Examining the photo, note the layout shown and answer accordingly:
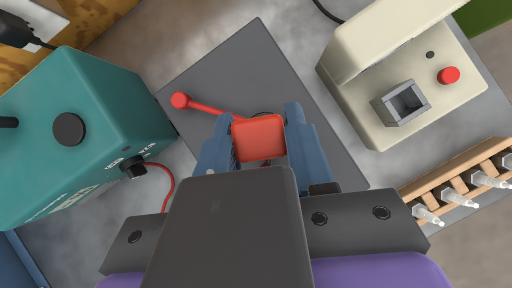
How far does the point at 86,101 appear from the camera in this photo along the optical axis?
25.3cm

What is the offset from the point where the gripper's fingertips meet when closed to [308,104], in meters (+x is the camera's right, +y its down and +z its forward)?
(0.046, -0.023, 0.047)

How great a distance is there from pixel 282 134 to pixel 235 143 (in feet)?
0.09

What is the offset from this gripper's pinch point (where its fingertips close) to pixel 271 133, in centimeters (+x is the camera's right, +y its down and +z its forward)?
(0.5, 0.8, -3.1)

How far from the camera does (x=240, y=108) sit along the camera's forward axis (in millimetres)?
212

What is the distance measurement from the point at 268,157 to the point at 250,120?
24 millimetres

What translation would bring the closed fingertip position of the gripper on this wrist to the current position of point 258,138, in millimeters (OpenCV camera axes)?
(-2, 11, -30)

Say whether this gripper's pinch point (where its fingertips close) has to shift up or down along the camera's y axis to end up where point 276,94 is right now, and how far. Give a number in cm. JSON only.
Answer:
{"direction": "up", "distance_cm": 3.3}

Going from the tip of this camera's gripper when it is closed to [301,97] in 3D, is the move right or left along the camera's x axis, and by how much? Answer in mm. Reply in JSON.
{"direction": "right", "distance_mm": 39}

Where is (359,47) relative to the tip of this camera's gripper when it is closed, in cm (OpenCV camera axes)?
(9.8, -8.0, 5.7)

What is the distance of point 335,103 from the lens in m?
0.35

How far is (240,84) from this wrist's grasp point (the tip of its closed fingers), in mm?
71

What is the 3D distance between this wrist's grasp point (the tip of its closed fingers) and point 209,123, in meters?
0.08

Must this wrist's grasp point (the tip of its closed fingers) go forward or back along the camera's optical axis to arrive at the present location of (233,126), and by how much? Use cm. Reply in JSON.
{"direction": "back", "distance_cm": 2.8}

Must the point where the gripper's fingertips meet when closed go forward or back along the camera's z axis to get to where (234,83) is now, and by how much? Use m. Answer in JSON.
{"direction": "forward", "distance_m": 0.054}

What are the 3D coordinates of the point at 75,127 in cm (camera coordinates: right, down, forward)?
(-20.6, -1.9, 25.0)

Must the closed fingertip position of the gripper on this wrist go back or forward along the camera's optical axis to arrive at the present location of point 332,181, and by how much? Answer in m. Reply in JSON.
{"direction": "back", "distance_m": 0.070}

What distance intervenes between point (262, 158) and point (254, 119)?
0.02 meters

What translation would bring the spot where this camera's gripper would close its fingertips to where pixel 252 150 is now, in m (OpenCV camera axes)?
(-0.006, 0.018, -0.029)

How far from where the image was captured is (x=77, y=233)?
42.6 cm
